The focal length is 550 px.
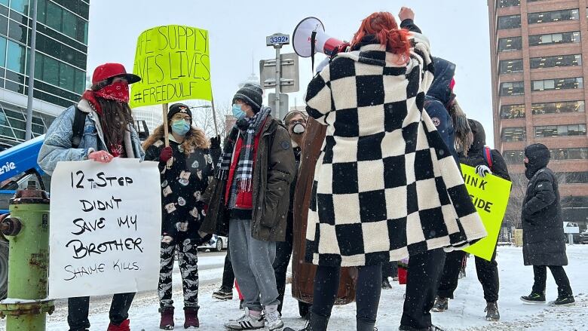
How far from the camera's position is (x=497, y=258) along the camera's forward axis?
13.8 metres

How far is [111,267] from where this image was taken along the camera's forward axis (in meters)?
3.52

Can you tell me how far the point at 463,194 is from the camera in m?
3.33

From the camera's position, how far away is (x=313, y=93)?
131 inches

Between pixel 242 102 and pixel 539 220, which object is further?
pixel 539 220

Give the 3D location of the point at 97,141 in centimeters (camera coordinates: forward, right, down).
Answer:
(382, -137, -17)

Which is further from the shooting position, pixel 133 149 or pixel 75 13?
pixel 75 13

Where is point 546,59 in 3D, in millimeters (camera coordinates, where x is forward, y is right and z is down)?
(78375, 36127, -15183)

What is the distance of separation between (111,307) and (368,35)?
2.56m

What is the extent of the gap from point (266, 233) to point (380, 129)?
138 centimetres

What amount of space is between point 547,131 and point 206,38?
3203 inches

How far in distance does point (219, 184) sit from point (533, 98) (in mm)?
83176

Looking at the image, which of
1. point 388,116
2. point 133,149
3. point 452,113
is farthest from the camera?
point 452,113

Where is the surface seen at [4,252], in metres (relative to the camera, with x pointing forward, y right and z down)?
(7.32, -3.87, 1.17)

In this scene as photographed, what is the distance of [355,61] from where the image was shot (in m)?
3.24

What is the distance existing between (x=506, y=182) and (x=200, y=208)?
3002 millimetres

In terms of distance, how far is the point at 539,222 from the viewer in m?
6.63

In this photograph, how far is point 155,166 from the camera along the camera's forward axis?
3.81m

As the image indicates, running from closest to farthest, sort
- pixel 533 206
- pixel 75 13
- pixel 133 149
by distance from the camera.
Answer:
pixel 133 149 < pixel 533 206 < pixel 75 13

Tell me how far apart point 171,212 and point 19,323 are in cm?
154

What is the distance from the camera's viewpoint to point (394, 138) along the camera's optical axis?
3.27 metres

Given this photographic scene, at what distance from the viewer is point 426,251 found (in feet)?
11.2

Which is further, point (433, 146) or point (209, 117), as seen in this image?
point (209, 117)
